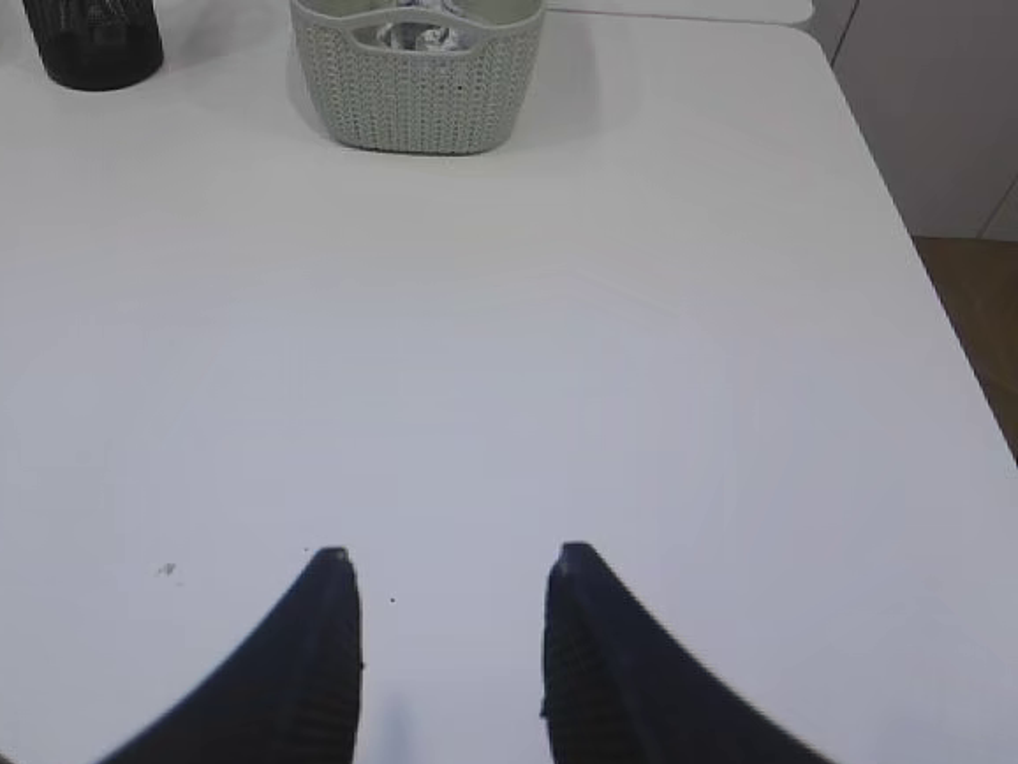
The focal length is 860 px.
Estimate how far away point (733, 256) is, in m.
0.500
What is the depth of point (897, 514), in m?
0.392
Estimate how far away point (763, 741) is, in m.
0.072
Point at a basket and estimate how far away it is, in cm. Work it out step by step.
Position in the image: (381, 97)
Endpoints: (307, 77), (529, 77)
Size in pixels = 529 - 307 = 222 px
Real size ≈ 13.2 cm
Depth = focal length × real size / size in pixels = 860 × 13.2 / 222 = 51.1 cm
